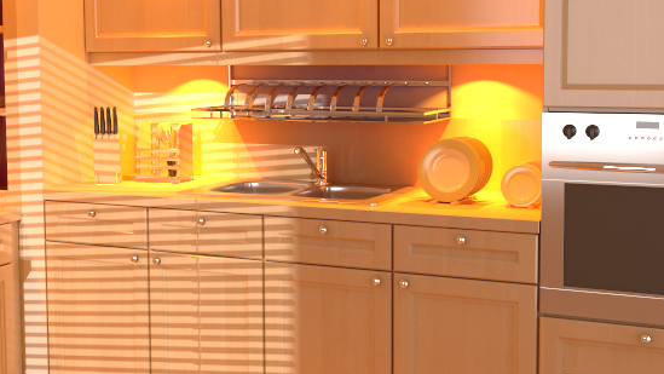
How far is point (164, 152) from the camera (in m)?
4.106
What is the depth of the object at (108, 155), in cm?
408.7
